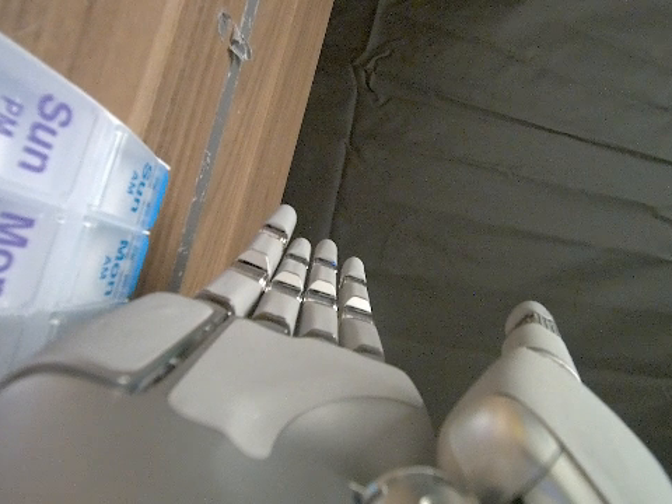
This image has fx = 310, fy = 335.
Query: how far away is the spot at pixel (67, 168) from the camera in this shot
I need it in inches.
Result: 4.0
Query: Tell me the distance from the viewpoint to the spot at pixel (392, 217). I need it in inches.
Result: 19.9
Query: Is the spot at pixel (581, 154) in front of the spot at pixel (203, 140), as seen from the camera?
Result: No.
